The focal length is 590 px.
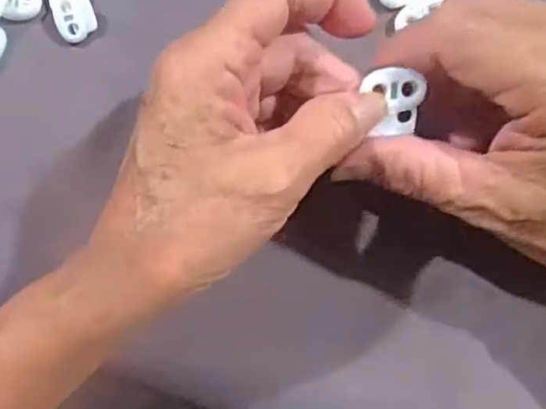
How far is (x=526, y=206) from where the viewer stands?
216 millimetres

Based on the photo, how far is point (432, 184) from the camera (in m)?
0.222

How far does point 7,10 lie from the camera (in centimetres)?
27.7

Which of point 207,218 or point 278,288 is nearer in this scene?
point 207,218

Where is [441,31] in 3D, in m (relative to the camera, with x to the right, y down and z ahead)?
(0.051, -0.055, 0.217)

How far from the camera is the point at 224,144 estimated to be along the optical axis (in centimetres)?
19.2

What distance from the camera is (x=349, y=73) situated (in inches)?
9.04

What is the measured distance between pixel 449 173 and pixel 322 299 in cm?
8.4

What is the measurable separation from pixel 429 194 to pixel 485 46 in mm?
49

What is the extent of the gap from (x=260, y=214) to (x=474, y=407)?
147 millimetres

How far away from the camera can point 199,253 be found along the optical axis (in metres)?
0.182

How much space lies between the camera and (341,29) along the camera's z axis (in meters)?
0.225

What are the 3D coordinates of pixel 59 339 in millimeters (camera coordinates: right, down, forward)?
(-72, 46, 186)

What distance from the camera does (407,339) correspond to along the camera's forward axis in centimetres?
26.8

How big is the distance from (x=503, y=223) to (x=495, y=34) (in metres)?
0.061

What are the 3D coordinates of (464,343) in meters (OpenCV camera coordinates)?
(0.078, 0.060, 0.268)

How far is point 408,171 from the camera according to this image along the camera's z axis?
0.221m

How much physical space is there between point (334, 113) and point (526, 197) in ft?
0.226

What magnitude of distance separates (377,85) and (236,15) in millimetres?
58
